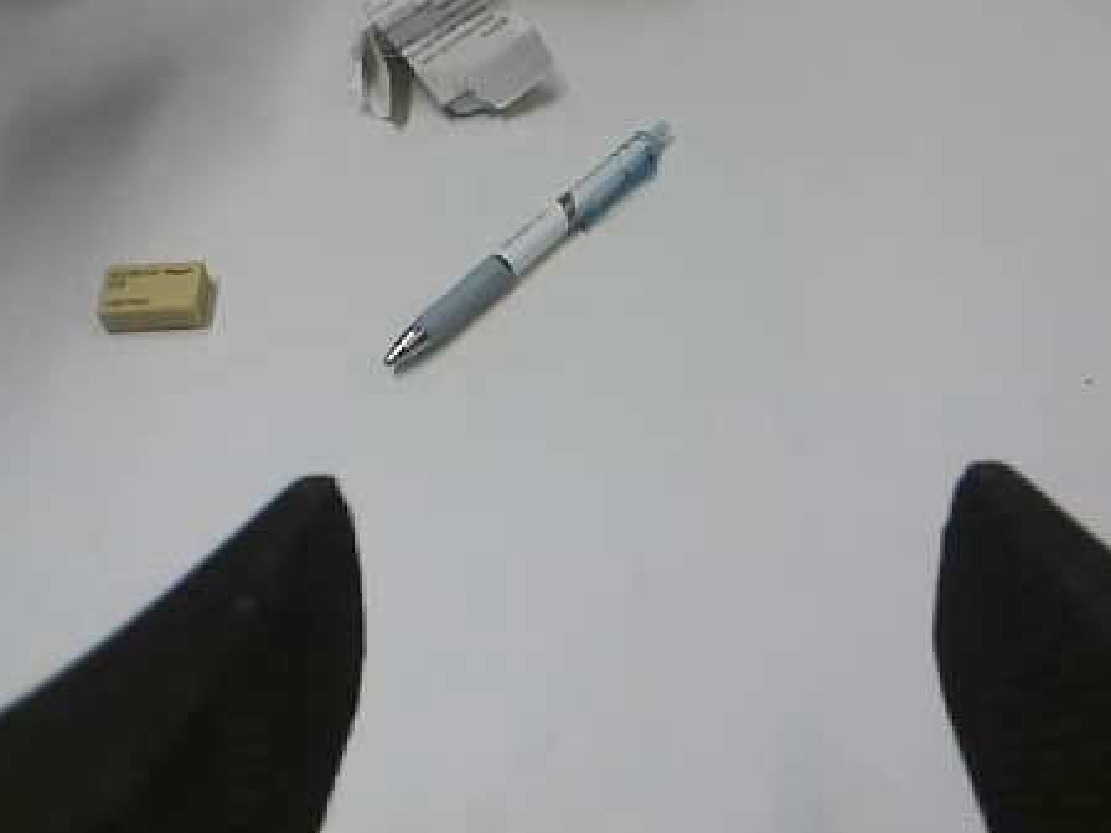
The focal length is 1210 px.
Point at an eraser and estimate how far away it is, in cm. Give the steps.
Pixel: (145, 293)
Endpoints: (155, 266), (158, 327)
Size in the image = √((158 - 155)² + (327 - 266)²) = 61 px
True size ≈ 2.1 cm
Depth = focal length · true size / size in the image = 1210 · 2.1 / 61 = 41.7 cm
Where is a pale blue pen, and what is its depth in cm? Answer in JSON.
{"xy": [628, 167], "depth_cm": 44.8}
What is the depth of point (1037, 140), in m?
0.473
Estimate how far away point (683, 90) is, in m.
0.485
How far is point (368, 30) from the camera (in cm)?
46.1
